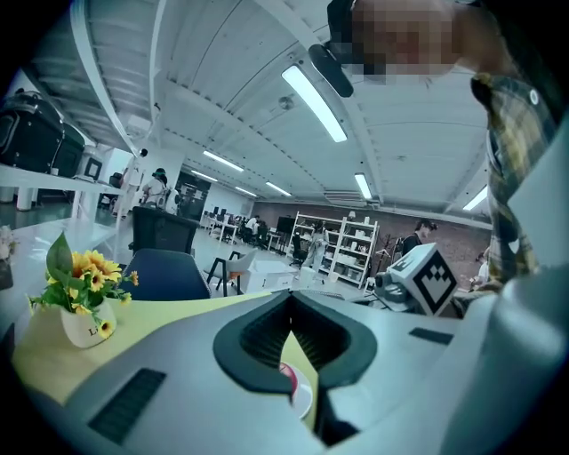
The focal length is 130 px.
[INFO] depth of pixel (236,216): 460.9 centimeters
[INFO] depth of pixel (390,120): 129.3 centimeters
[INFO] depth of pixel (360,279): 336.5 centimeters
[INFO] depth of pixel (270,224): 486.9 centimeters
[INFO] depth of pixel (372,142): 185.7 centimeters
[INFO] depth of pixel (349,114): 132.8 centimeters
